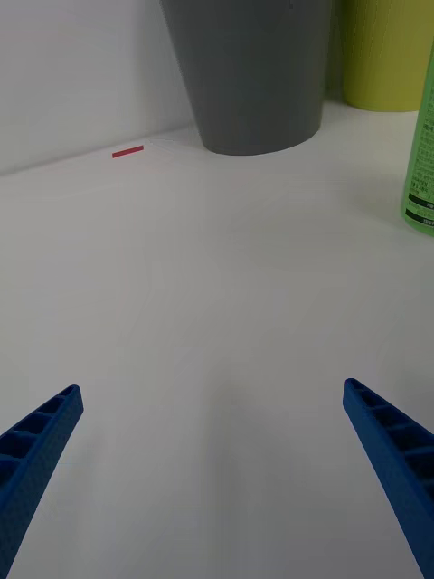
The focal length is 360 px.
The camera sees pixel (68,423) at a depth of 13 cm.
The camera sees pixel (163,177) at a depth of 42 cm.
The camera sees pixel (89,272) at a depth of 30 cm.
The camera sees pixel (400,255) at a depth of 25 cm.
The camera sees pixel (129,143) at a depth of 53 cm.
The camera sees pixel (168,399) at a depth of 20 cm.
